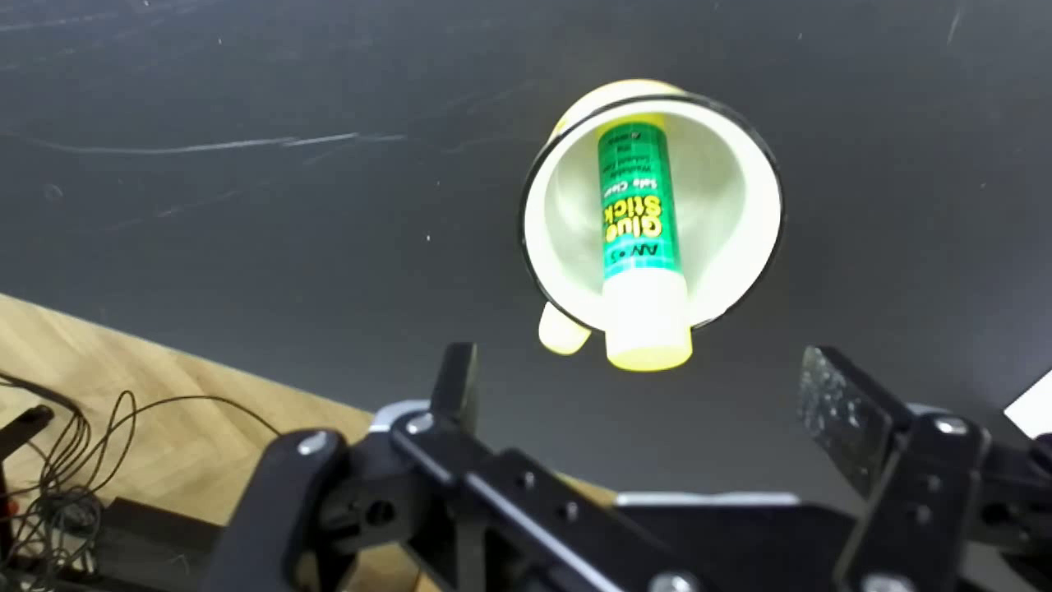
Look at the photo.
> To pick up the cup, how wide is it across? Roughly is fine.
That'd be about 9 centimeters.
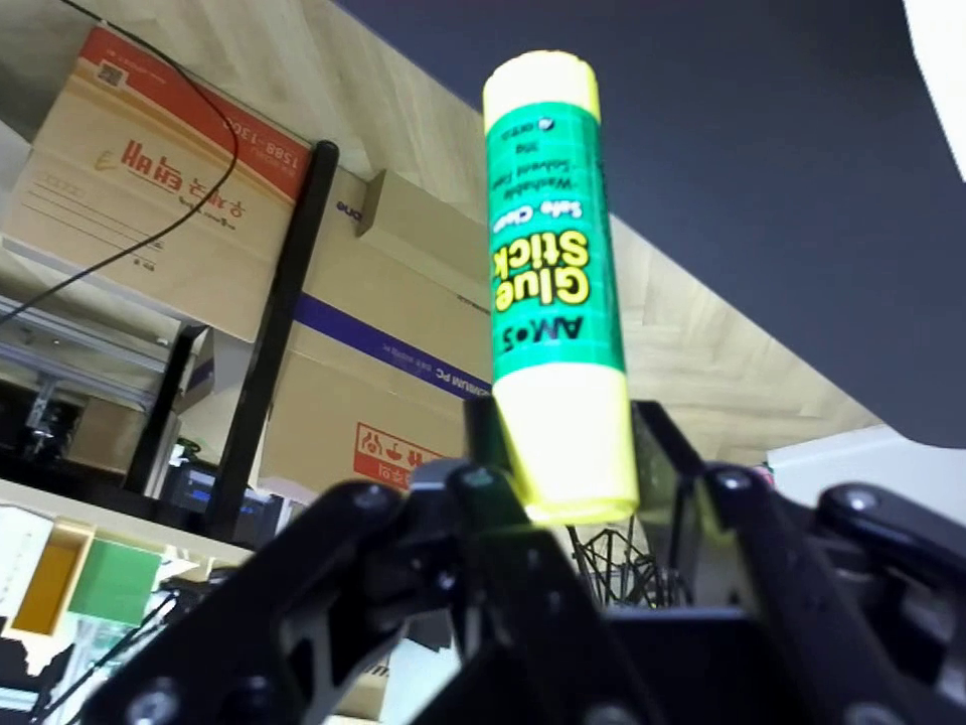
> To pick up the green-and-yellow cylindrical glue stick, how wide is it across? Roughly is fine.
That'd be about 3 centimeters.
